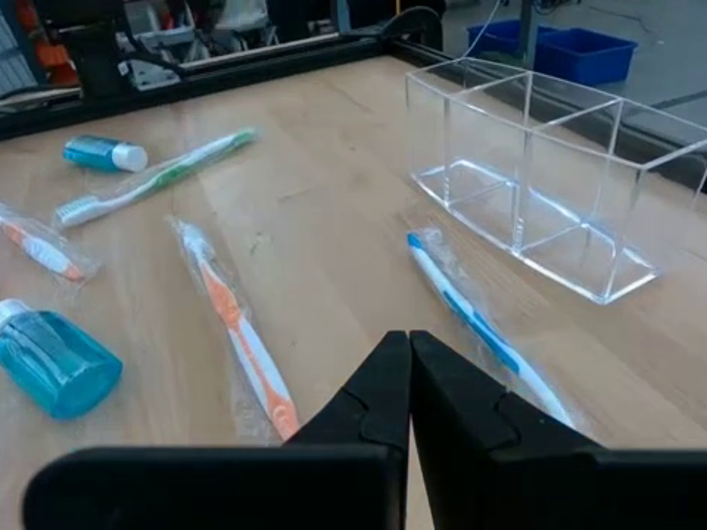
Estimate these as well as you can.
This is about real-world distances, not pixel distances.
Please compute the straight-line distance between the spot at x=413, y=365 and the spot at x=329, y=175. about 315 millimetres
Distance of the spot at x=329, y=175 from the lens? about 387 millimetres
Compute the depth of the spot at x=379, y=40 in camera coordinates. about 649 millimetres
What's the depth to the spot at x=43, y=75? about 2217 millimetres
How far back from the lens is the spot at x=673, y=111? about 2403 millimetres
Taking depth into account, what's the distance between the spot at x=379, y=40 and the spot at x=43, y=75? about 2223 millimetres
